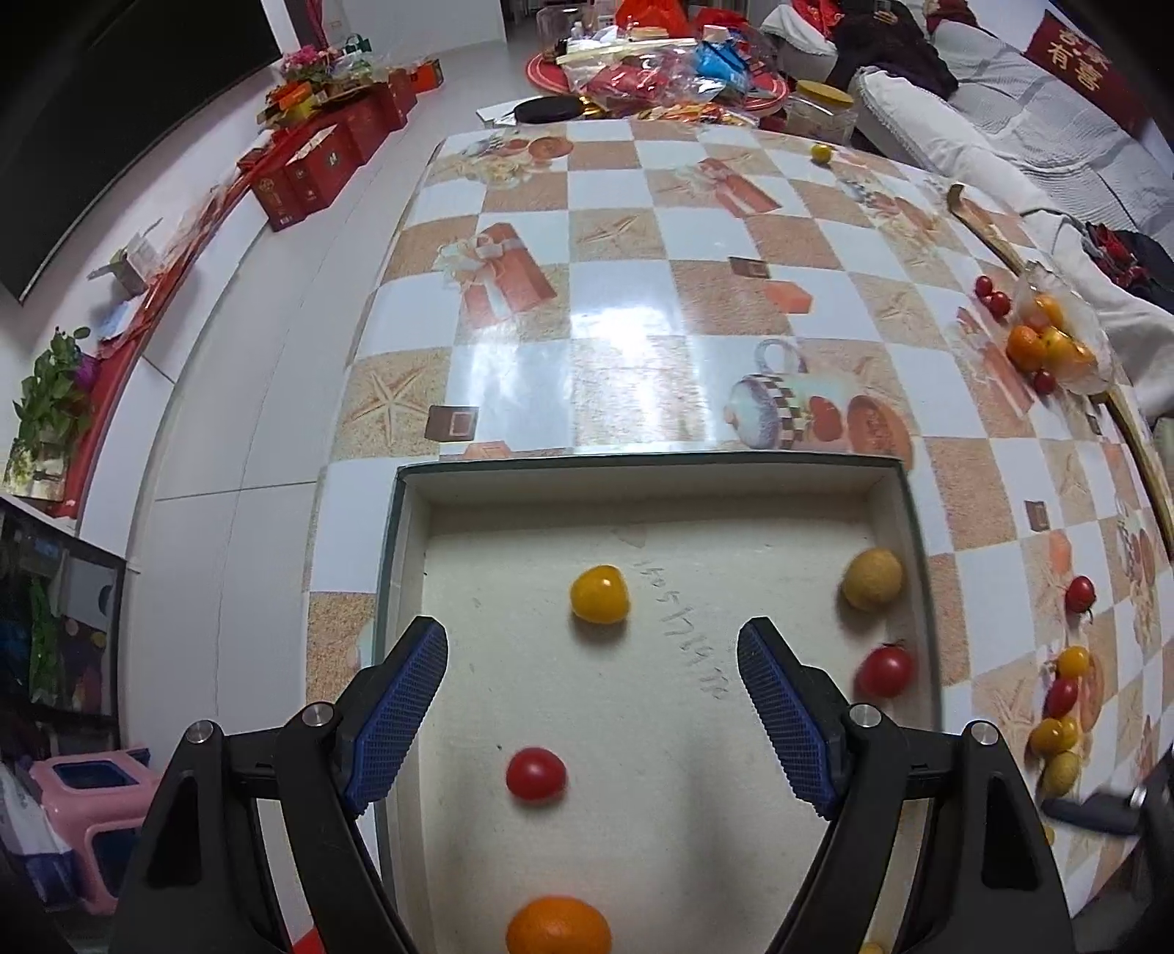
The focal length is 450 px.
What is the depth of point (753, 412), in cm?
21.0
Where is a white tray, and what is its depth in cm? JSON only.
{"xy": [679, 829], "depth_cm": 14.0}
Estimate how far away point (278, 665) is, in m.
0.702
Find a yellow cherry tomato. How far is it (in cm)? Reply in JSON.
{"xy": [601, 591], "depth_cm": 15.8}
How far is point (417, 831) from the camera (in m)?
0.138
